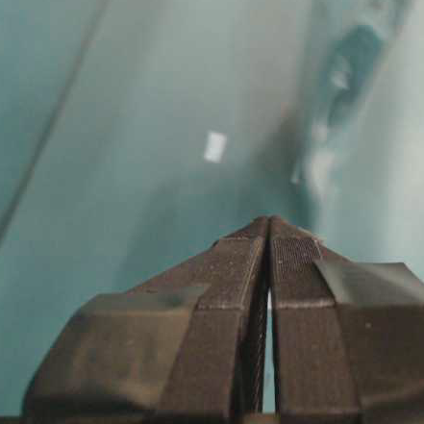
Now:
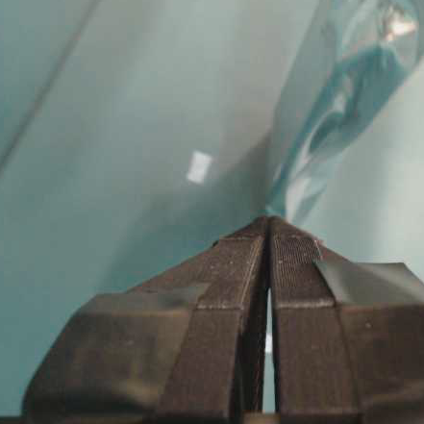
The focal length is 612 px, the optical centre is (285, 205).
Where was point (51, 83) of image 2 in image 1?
[71, 83]
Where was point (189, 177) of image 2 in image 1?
[206, 161]
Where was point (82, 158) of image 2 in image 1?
[105, 151]
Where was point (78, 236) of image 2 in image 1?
[107, 224]
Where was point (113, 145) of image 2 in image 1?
[133, 137]
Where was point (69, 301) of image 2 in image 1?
[104, 284]
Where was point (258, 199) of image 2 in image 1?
[272, 176]
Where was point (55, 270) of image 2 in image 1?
[89, 257]
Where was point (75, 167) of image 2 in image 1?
[100, 160]
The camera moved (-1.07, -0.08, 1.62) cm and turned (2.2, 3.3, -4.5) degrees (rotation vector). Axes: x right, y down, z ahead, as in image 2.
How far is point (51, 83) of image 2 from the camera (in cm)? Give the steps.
In image 1: (71, 83)
Lens distortion: small
Without the rotation = (71, 83) rotated by (-2.2, -3.3, 4.5) degrees = (42, 87)
Shift in x = 42 - 51 = -9 px, too small to triangulate
Estimated depth ≈ 31.7 cm
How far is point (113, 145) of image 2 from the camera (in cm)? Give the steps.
In image 1: (133, 137)
Lens distortion: small
Without the rotation = (133, 137) rotated by (-2.2, -3.3, 4.5) degrees = (101, 147)
Shift in x = 101 - 113 = -12 px
Pixels from centre = 101 - 285 = -184 px
Depth = (focal length · move right - pixels from centre · move ahead) / shift = (612 · (-1.07) - (-184) · 1.62) / (-12) = (-654.84 - (-298.08)) / (-12) = -356.76 / (-12) = 29.7 cm
